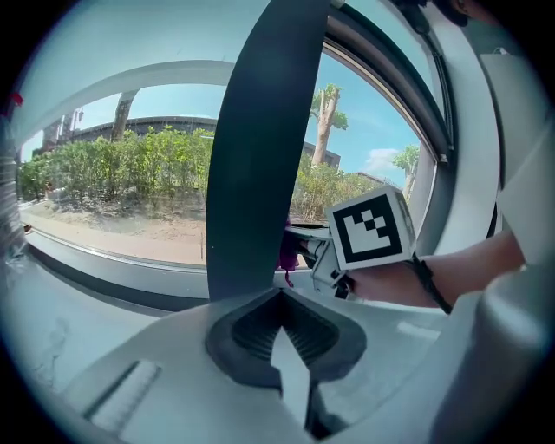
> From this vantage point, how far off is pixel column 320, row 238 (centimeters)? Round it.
Pixel column 320, row 238 sits about 15 cm away.
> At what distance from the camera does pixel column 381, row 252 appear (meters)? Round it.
It's roughly 0.09 m from the lens.
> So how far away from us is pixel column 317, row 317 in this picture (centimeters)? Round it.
I'd estimate 6 cm.
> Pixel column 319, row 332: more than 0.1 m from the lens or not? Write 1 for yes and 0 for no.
0
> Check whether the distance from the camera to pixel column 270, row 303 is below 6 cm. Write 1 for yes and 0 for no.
0
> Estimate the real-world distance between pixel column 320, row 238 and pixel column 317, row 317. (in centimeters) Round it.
~10 cm
